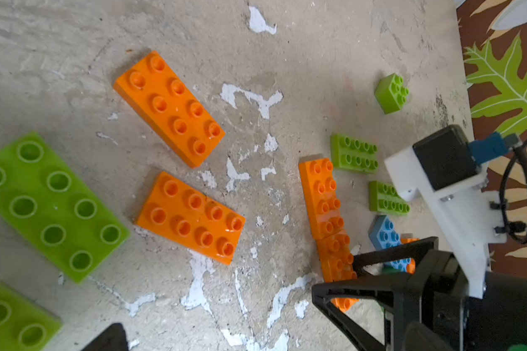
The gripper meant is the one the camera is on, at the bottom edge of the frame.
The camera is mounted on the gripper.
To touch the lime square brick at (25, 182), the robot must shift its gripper 0.107 metres left, 0.032 metres up and 0.048 metres forward.
